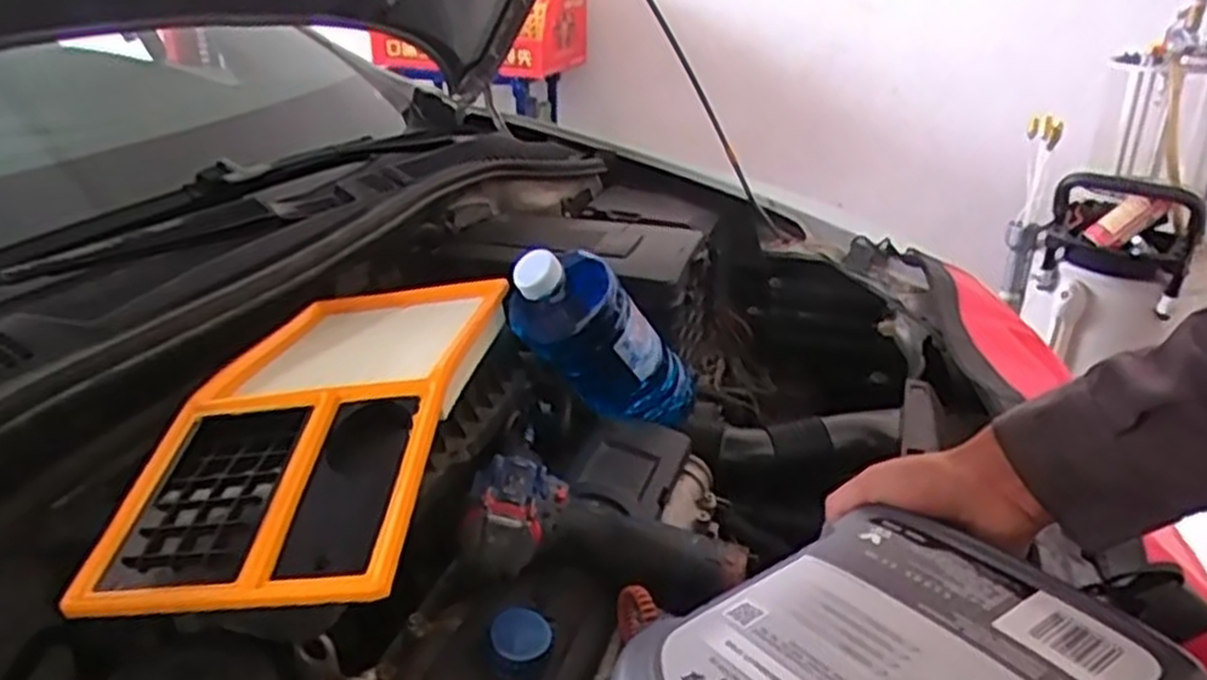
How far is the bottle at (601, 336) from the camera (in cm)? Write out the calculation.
Endpoints: (520, 257), (683, 422)
Actual size ~ 21.8 cm
Size in the image = sqrt((683 - 520)**2 + (422 - 257)**2) = 232 px
Focal length ~ 830 px
Distance = focal length * actual size / size in the image = 830 * 21.8 / 232 = 78.0 cm
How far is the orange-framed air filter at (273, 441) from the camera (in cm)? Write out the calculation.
Endpoints: (61, 611), (507, 285)
Actual size ~ 39.7 cm
Size in the image = sqrt((507 - 61)**2 + (611 - 285)**2) = 552 px
Distance = focal length * actual size / size in the image = 830 * 39.7 / 552 = 59.7 cm
